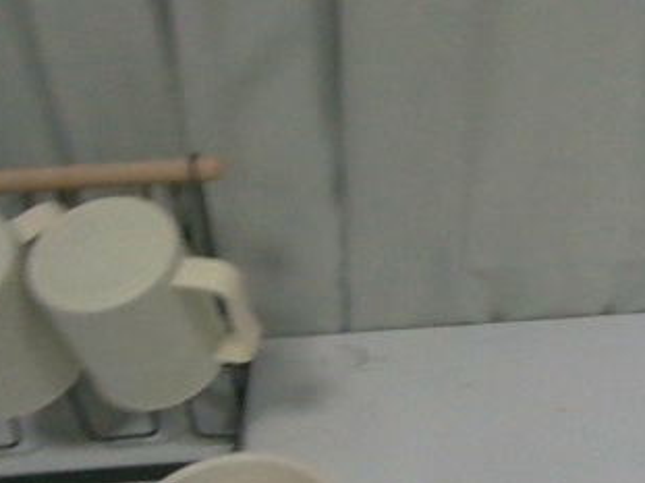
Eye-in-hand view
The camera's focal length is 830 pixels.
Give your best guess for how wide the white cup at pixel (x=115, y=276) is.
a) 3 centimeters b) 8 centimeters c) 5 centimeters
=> b) 8 centimeters
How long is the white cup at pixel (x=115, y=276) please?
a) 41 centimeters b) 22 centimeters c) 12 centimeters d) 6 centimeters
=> c) 12 centimeters
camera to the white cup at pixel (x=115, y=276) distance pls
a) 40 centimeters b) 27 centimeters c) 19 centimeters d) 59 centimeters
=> a) 40 centimeters
